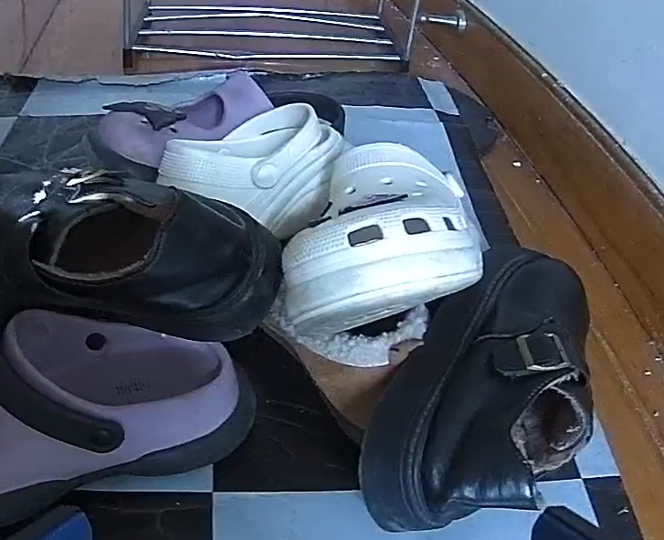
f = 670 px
depth of point (298, 534) ... 40.4 cm
dist point (352, 28) to point (298, 534) ... 93.3 cm
farthest of point (352, 28) and point (356, 106) ... Point (352, 28)
